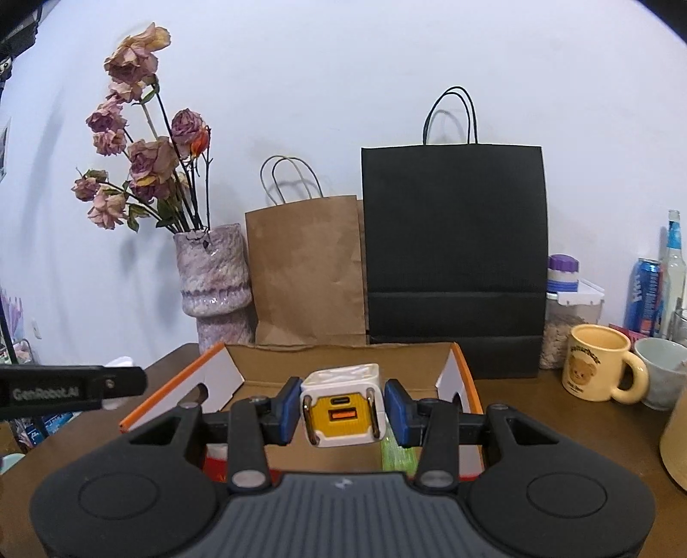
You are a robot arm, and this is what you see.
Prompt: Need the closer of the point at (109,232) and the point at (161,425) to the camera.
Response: Should be the point at (161,425).

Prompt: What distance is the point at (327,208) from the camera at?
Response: Roughly 0.483 metres from the viewpoint.

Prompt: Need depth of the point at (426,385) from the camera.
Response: 0.415 metres from the camera.

